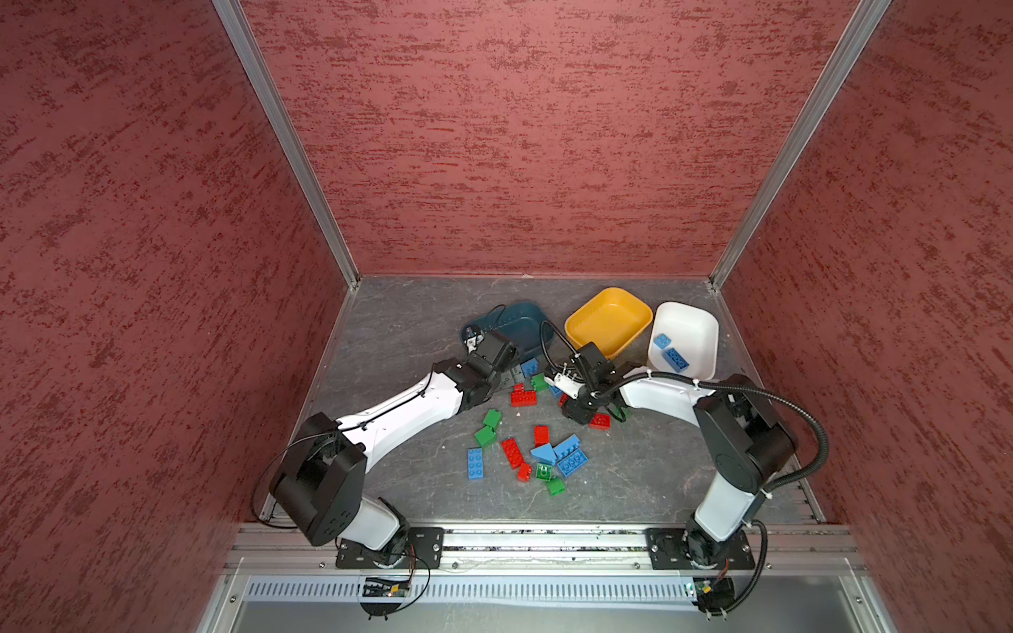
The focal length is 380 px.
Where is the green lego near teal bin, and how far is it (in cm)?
(537, 383), 97.4 cm
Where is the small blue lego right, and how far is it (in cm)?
(661, 340), 106.2 cm
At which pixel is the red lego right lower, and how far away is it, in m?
(602, 422), 0.917 m
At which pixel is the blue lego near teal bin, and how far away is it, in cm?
(530, 367), 100.3 cm
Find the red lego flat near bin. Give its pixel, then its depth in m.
(521, 397), 0.955 m
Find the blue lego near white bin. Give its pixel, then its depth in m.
(671, 355), 1.029 m
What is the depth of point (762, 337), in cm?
105.5
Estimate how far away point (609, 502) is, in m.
0.818
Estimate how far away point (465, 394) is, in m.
0.597
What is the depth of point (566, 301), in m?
1.183
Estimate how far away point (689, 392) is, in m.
0.549
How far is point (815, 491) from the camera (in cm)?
87.0
